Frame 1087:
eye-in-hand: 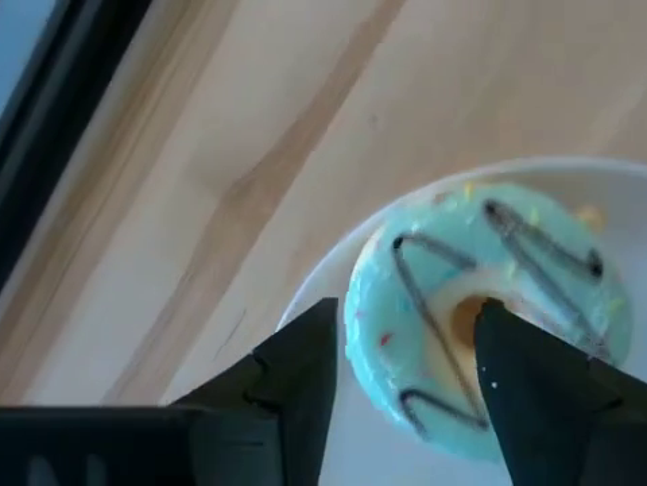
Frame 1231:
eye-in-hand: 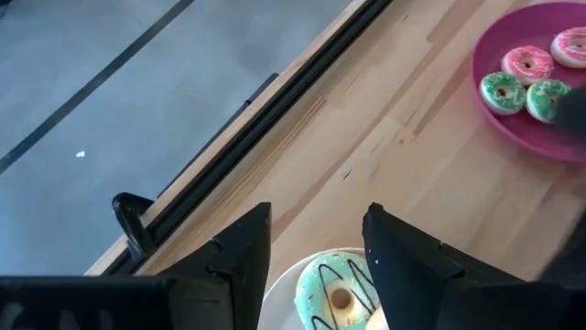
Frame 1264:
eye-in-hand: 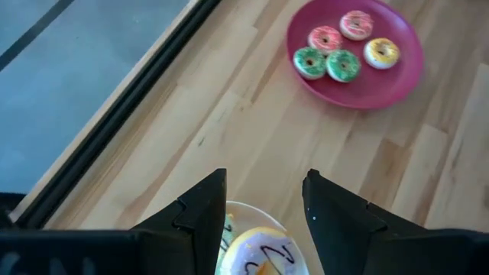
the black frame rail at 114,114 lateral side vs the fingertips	left
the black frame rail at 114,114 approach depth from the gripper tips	234 millimeters
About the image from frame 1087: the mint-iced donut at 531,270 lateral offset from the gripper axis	26 millimeters right
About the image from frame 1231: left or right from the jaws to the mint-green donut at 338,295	right
